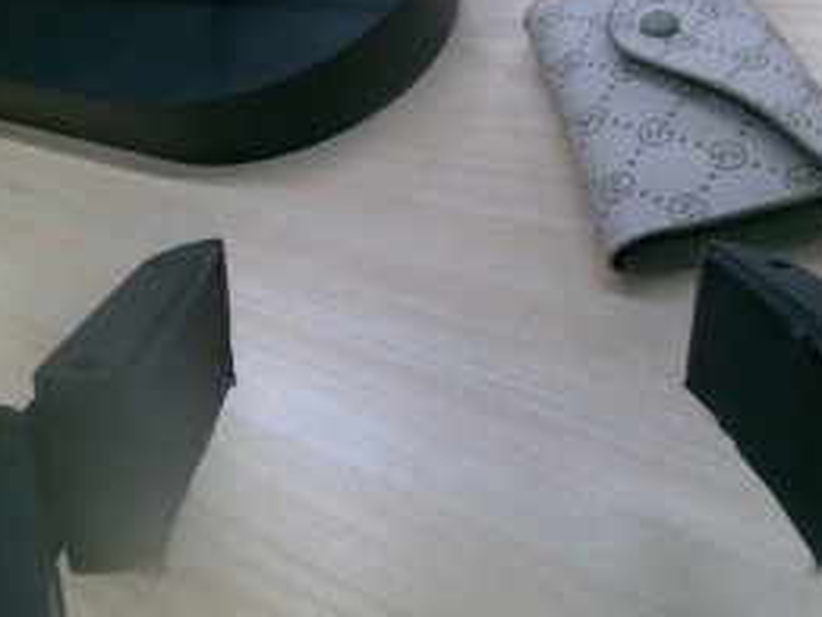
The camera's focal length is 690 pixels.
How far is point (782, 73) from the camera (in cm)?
17.2
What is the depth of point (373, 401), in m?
0.172
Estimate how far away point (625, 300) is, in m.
0.172
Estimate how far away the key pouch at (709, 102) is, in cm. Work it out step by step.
Physical size ≈ 6.0 cm
Opposite edges: (576, 151), (804, 68)
Size in pixels = sqrt((804 - 576)^2 + (151 - 68)^2) = 243 px
Depth = focal length * physical size / size in pixels = 690 * 6.0 / 243 = 17.0 cm
